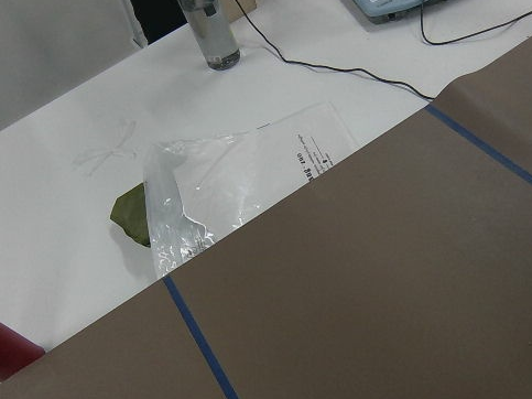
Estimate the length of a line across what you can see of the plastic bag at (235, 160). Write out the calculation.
Physical size ≈ 35.6 cm
Opposite edges: (148, 217), (326, 103)
Size in pixels = √((326 − 148)² + (217 − 103)²) = 211 px
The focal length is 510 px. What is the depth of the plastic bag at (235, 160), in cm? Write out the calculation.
Distance = focal length × physical size ÷ size in pixels = 510 × 35.6 ÷ 211 = 86.0 cm
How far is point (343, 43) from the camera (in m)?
0.96
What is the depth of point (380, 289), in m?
0.54
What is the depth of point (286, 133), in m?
0.86
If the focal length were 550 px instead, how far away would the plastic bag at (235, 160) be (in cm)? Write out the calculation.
Distance = focal length × physical size ÷ size in pixels = 550 × 35.6 ÷ 211 = 92.8 cm
